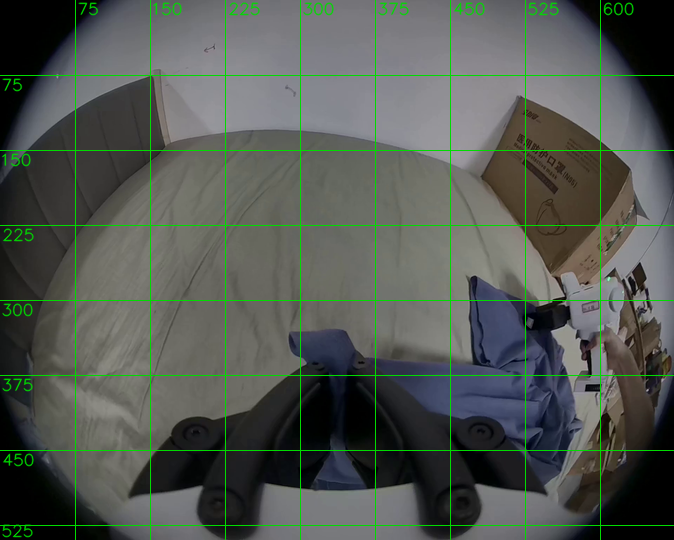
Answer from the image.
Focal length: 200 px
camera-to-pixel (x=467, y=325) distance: 25 centimeters.
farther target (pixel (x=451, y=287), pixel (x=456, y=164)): Pixel (x=456, y=164).
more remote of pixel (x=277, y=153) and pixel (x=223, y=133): Pixel (x=223, y=133).
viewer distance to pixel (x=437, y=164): 65 centimeters.
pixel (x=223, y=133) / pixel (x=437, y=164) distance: 86 centimeters.
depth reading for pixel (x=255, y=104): 54 centimeters.
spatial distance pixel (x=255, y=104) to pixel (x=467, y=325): 92 centimeters.
